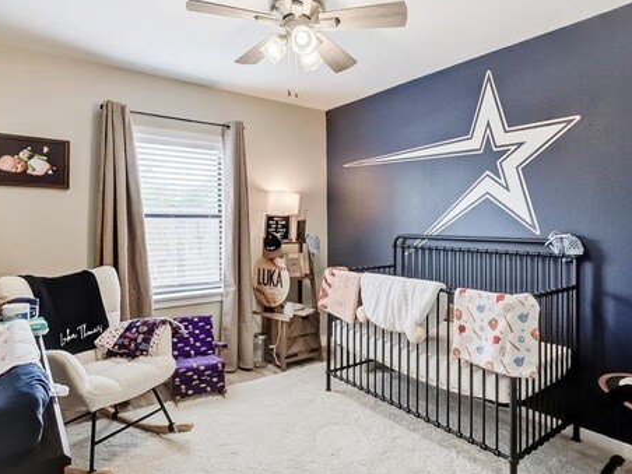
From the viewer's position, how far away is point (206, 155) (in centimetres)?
351

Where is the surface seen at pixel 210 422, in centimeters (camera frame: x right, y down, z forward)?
(-68, 117, 257)

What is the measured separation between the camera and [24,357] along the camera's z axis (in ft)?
3.24

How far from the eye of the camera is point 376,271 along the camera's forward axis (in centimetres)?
365

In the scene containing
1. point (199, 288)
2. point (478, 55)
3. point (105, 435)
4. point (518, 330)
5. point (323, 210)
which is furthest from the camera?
point (323, 210)

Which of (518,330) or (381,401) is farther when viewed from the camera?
(381,401)

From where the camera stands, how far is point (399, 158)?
357 cm

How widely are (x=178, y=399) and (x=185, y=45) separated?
97.1 inches

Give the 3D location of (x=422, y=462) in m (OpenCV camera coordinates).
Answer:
(0.56, 1.19, 2.22)

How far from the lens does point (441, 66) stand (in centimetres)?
311

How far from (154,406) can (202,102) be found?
246 centimetres

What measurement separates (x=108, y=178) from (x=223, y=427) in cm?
191

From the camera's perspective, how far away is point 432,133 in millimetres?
3287

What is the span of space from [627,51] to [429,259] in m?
1.82

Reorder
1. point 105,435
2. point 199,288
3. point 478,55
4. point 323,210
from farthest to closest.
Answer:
point 323,210, point 199,288, point 478,55, point 105,435

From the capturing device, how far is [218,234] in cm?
363

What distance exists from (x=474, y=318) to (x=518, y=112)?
1529 millimetres

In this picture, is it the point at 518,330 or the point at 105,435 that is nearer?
the point at 518,330

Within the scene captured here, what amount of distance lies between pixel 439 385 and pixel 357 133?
249 cm

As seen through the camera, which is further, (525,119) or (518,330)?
(525,119)

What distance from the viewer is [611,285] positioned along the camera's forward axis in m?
2.36

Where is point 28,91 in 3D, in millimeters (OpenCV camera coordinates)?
(-2010, -1019, 2646)

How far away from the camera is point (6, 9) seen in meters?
2.12
